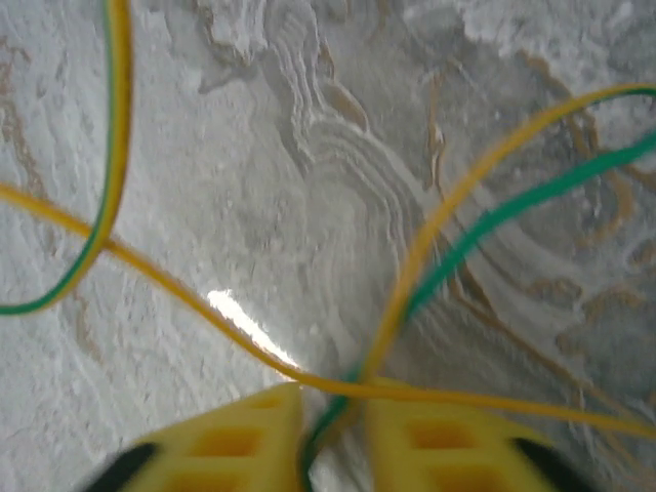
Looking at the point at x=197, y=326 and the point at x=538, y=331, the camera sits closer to the point at x=538, y=331.
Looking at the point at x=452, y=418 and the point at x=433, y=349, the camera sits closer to the point at x=452, y=418.
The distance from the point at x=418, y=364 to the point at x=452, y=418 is 1 inch.
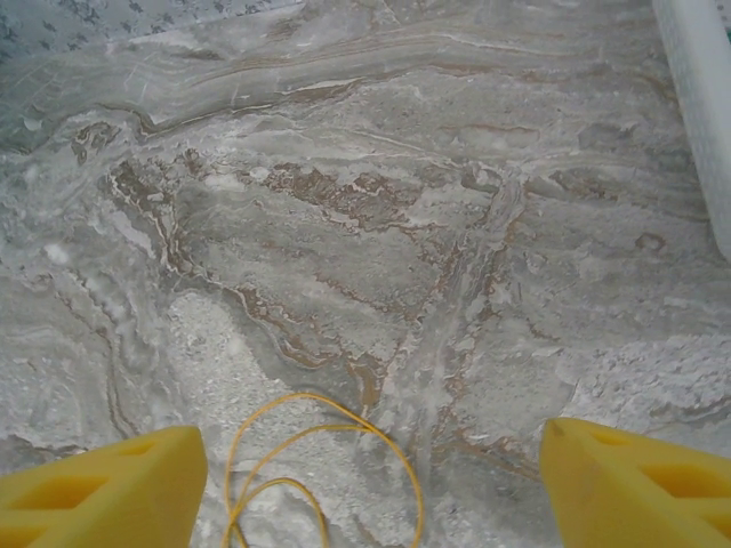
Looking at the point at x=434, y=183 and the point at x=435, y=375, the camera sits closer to the point at x=435, y=375.
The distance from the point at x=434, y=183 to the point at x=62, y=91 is 16 inches.
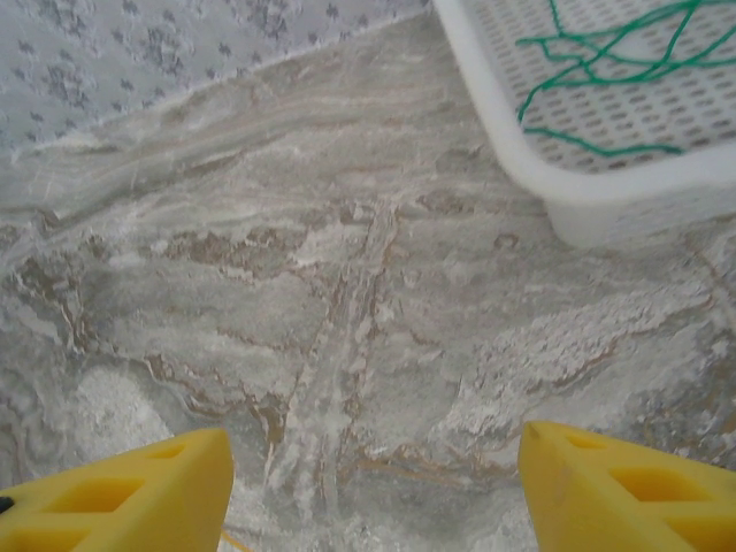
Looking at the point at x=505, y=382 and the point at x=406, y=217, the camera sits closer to the point at x=505, y=382.
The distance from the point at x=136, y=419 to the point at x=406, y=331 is 7 inches.
